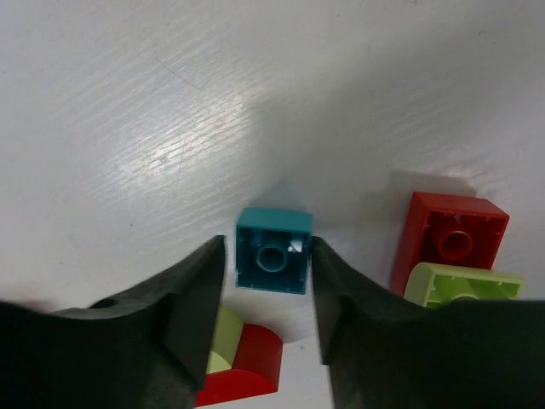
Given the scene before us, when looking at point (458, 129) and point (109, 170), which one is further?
point (109, 170)

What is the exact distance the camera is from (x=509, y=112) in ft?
0.43

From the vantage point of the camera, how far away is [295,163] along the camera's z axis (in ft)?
0.49

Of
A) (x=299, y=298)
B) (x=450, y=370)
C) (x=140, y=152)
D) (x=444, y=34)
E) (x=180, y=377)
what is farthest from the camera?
(x=299, y=298)

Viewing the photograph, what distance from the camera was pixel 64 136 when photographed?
0.507 feet

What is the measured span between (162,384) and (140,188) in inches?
4.15

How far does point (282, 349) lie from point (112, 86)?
157 mm

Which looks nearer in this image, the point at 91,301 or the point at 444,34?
the point at 444,34

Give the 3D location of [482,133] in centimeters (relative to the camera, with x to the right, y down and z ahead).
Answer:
(8.4, -2.8, 13.7)

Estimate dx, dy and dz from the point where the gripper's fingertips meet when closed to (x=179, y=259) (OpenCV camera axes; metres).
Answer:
(-0.046, 0.011, 0.023)

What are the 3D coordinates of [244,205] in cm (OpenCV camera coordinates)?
(-1.7, 0.2, 15.8)

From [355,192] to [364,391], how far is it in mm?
95

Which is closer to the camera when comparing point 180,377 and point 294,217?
point 180,377

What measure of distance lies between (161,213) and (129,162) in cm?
2.8

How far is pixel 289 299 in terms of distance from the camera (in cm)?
17.5

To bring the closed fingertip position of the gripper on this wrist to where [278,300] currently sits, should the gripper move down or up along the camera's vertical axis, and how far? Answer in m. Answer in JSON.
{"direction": "down", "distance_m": 0.033}

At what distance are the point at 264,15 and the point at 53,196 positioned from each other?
0.13 m

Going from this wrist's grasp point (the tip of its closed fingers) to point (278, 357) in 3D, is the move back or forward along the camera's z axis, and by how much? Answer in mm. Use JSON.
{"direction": "forward", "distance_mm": 23}

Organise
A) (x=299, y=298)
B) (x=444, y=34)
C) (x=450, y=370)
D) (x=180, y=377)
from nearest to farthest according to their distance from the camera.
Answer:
1. (x=450, y=370)
2. (x=180, y=377)
3. (x=444, y=34)
4. (x=299, y=298)

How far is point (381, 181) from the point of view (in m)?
0.15

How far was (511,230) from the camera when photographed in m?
0.15

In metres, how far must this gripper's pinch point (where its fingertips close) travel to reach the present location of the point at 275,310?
0.05

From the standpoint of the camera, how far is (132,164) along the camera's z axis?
15.6 cm

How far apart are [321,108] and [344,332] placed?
0.09 m

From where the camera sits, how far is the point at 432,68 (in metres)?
0.13

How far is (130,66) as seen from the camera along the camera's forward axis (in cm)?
14.0

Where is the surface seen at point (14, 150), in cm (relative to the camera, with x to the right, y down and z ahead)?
(-12.8, -2.5, 16.0)
